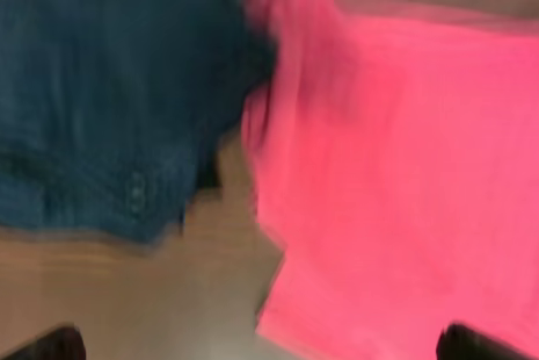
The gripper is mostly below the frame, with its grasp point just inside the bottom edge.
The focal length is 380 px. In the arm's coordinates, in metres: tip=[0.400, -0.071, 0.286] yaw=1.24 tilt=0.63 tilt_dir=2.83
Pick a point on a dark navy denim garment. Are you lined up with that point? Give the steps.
Dark navy denim garment: at (72, 109)
Going straight down, the gripper lands at: (264, 293)
Offset right in the picture ~ -0.159 m
Offset up in the picture ~ 0.149 m
Picture right, in the arm's axes = (cos(yaw), sin(yaw)) = (cos(1.24), sin(1.24)) = (0.325, 0.946)
Picture up, in the arm's axes = (-sin(yaw), cos(yaw)) = (-0.946, 0.325)
Move = offset right * picture right + offset up * picture up = -0.159 * (0.325, 0.946) + 0.149 * (-0.946, 0.325) = (-0.193, -0.102) m
New position = tip + move = (0.400, -0.071) + (-0.193, -0.102) = (0.207, -0.173) m
Length of the move = sqrt((-0.193)**2 + (-0.102)**2) = 0.218 m
Lined up (within 0.02 m)? 0.218 >= 0.02, so no
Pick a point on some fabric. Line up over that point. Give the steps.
Fabric: at (438, 127)
Going straight down, the gripper lands at: (264, 293)
Offset right in the picture ~ 0.184 m
Offset up in the picture ~ 0.177 m
Picture right, in the arm's axes = (cos(yaw), sin(yaw)) = (cos(1.24), sin(1.24)) = (0.325, 0.946)
Picture up, in the arm's axes = (-sin(yaw), cos(yaw)) = (-0.946, 0.325)
Move = offset right * picture right + offset up * picture up = 0.184 * (0.325, 0.946) + 0.177 * (-0.946, 0.325) = (-0.108, 0.232) m
New position = tip + move = (0.400, -0.071) + (-0.108, 0.232) = (0.292, 0.161) m
Length of the move = sqrt((-0.108)**2 + 0.232**2) = 0.256 m
Lined up before moving (within 0.02 m)? 0.256 >= 0.02, so no
